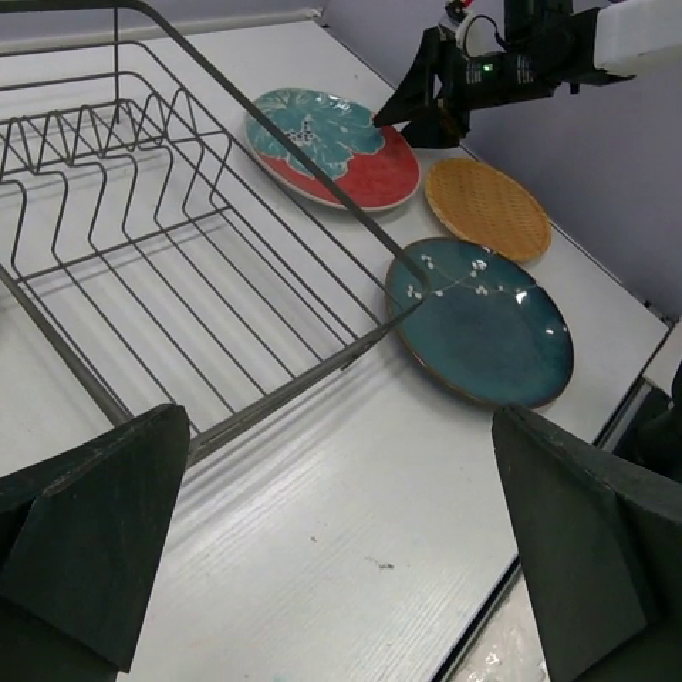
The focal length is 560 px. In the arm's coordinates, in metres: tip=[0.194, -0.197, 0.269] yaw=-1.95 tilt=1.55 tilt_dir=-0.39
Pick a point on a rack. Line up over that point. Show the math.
Rack: at (179, 280)
Spot straight below the gripper: (211, 617)
Error right in the picture ≈ -0.070 m
Error up in the picture ≈ 0.263 m
Picture right, in the arm's axes = (cos(yaw), sin(yaw)) = (cos(-1.95), sin(-1.95)) = (-0.370, -0.929)
Picture up, in the arm's axes = (-sin(yaw), cos(yaw)) = (0.929, -0.370)
Move = error right · picture right + error up · picture up = -0.070 · (-0.370, -0.929) + 0.263 · (0.929, -0.370) = (0.270, -0.032) m
New position = tip + move = (0.194, -0.197) + (0.270, -0.032) = (0.464, -0.229) m
Distance to move = √(0.270² + (-0.032)²) = 0.272 m
Lined up already (within 0.02 m)? 0.272 ≥ 0.02, so no
